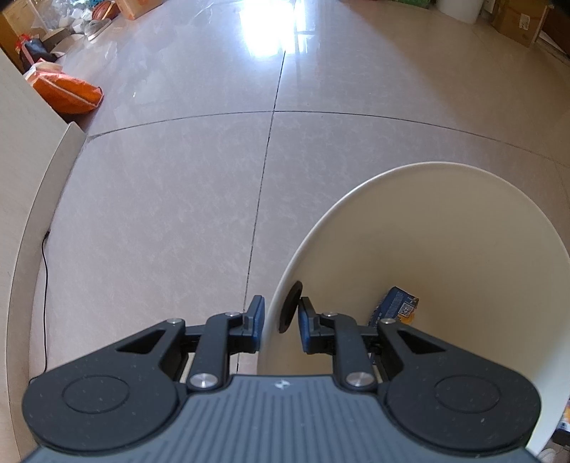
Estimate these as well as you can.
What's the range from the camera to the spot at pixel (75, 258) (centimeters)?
The camera is 46 cm from the spot at pixel (75, 258).

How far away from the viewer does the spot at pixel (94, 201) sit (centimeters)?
The camera is 50 cm from the spot at pixel (94, 201).

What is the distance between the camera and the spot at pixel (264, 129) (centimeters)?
The camera is 49 cm from the spot at pixel (264, 129).

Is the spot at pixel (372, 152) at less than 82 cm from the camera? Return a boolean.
True

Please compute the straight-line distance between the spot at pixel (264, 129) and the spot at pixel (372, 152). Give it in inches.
Just about 8 in.

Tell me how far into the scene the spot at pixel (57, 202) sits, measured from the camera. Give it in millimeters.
That's 523 mm.

